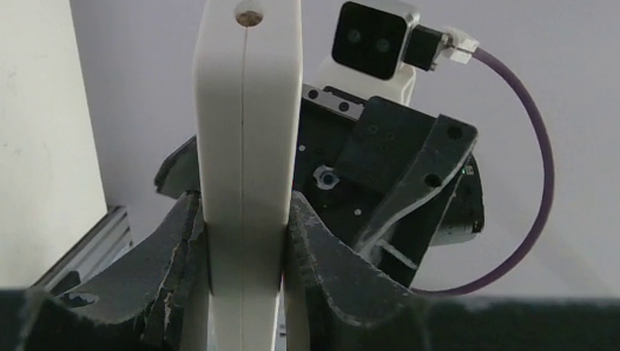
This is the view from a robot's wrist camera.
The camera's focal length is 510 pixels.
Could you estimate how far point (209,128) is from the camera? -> Estimated at 0.094 meters.
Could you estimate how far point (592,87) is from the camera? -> Estimated at 0.794 meters.
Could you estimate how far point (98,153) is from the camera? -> Estimated at 0.837 meters.
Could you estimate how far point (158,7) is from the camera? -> Estimated at 0.751 meters.
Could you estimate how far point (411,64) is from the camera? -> Estimated at 0.307 meters.
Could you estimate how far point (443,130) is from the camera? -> Estimated at 0.267 meters.
